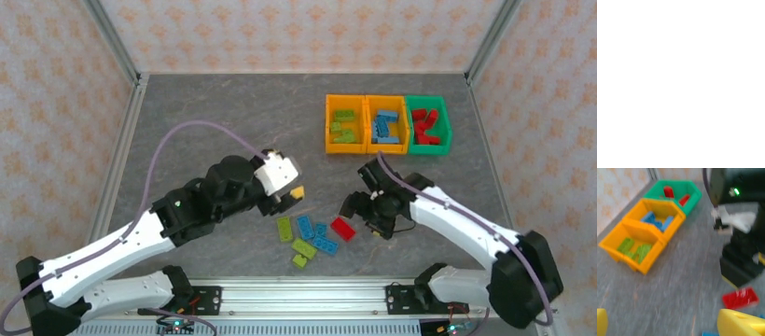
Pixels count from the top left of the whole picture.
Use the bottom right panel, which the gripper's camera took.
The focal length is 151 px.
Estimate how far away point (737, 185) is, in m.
0.158
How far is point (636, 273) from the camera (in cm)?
46.2
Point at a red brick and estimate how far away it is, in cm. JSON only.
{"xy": [740, 298], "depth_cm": 31.4}
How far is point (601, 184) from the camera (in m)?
0.626
